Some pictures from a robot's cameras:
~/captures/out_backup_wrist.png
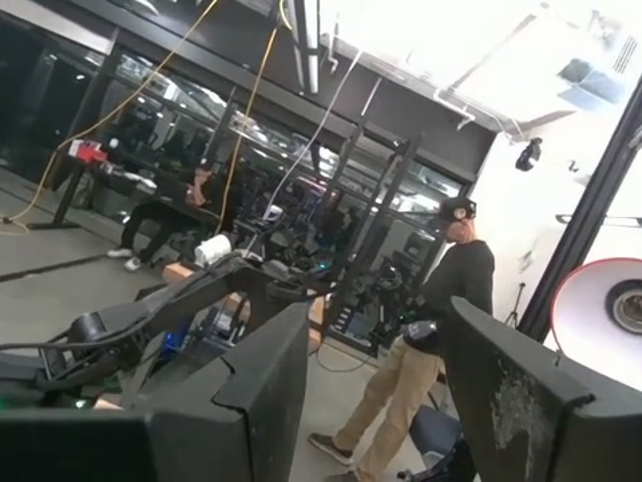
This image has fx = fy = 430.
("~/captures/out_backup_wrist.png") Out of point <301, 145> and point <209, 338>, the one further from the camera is point <301, 145>.
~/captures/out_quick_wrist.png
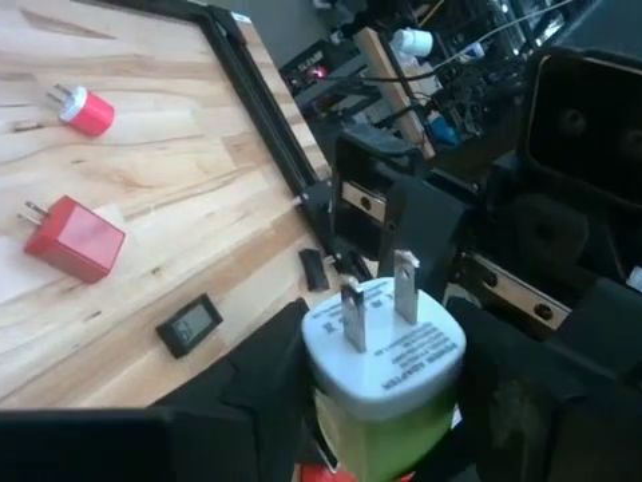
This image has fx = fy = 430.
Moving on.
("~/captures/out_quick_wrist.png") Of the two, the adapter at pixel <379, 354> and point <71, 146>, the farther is point <71, 146>.
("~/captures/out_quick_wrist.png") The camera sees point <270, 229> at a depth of 0.6m.
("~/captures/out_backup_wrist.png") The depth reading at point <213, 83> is 4.6m.
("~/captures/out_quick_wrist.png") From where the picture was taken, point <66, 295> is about 0.3m away.
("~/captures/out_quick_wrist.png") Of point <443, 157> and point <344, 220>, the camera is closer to point <344, 220>.
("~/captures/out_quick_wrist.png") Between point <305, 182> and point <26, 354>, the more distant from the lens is point <305, 182>.
